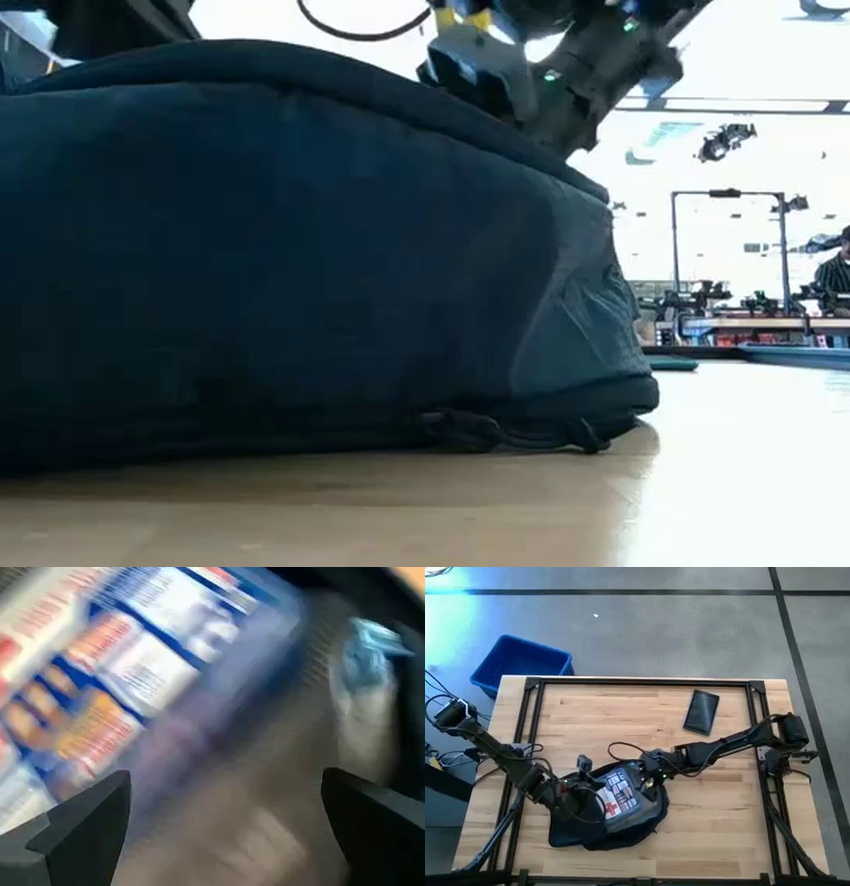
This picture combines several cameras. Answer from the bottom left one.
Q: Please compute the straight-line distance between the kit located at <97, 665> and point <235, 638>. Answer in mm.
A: about 57 mm
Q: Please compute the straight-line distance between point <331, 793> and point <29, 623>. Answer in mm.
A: about 148 mm
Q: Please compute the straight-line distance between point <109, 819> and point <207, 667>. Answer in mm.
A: about 67 mm
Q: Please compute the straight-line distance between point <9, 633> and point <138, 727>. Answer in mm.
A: about 89 mm
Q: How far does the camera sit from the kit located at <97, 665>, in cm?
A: about 13.4 cm
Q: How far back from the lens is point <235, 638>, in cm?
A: about 12.8 cm
